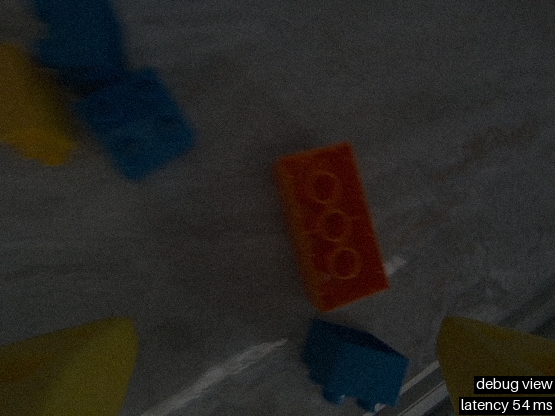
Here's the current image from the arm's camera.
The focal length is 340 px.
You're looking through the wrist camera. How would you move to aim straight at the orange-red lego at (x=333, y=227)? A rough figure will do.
2cm right, then 0cm up
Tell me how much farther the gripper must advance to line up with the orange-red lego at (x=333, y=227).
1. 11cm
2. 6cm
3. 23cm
2
